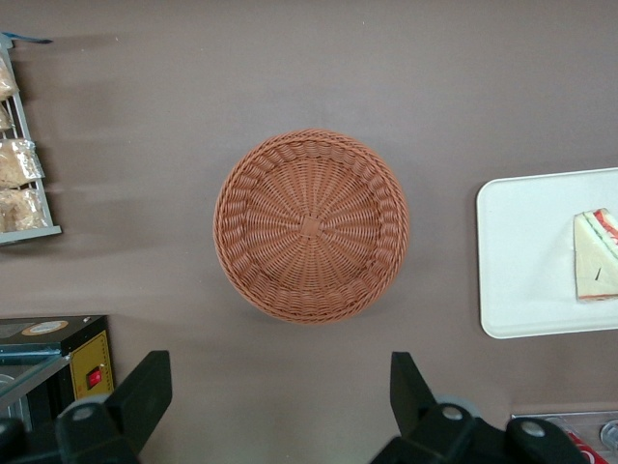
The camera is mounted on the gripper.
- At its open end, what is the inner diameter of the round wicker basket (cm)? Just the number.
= 27
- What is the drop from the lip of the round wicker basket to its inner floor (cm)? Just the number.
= 5
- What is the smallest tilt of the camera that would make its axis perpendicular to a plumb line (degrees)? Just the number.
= 83
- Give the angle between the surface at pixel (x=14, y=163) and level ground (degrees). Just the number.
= 8
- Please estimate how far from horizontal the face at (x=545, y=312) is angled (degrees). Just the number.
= 0
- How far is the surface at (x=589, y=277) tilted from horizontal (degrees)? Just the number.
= 3
